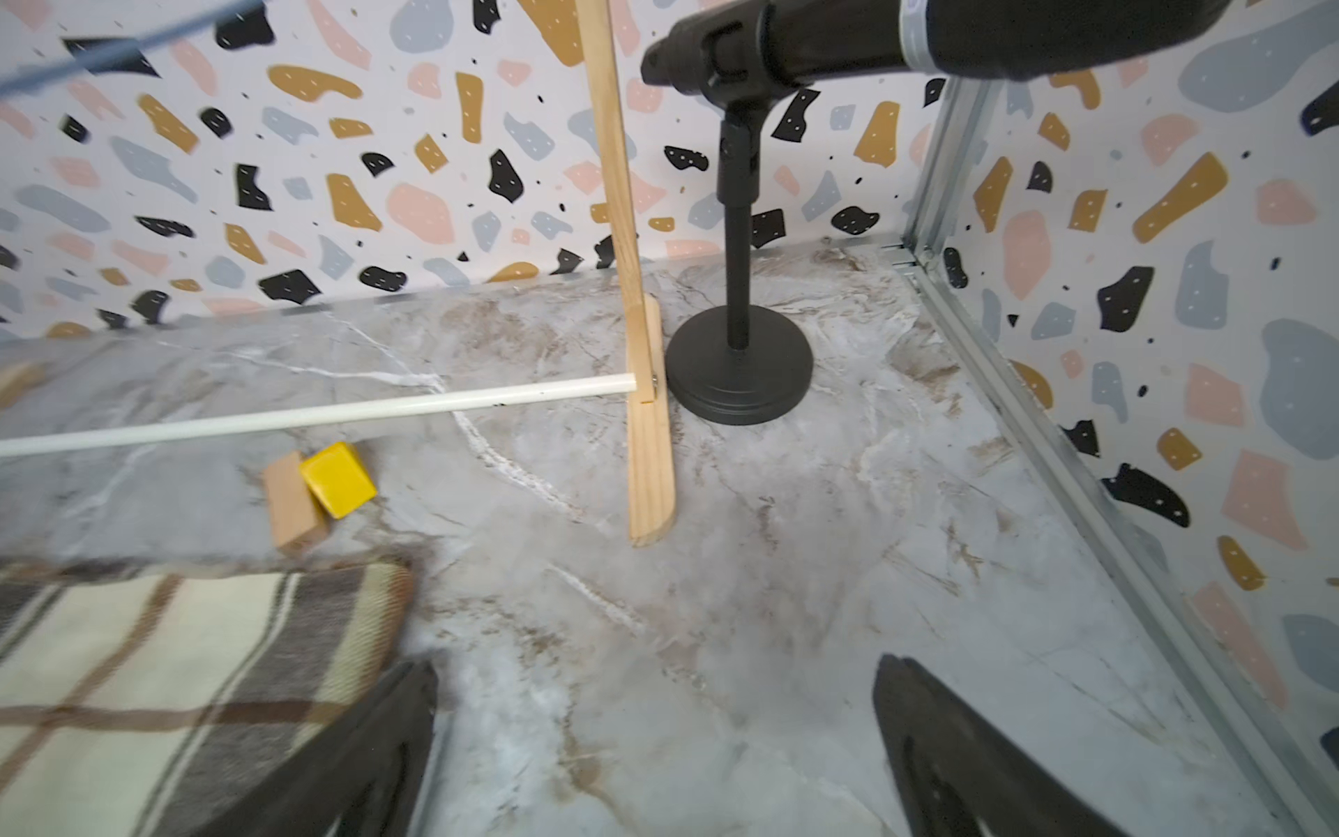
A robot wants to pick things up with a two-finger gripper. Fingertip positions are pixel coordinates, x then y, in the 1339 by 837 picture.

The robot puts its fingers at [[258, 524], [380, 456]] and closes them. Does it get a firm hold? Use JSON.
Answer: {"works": true}

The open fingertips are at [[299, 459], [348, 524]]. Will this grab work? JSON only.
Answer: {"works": false, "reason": "slips"}

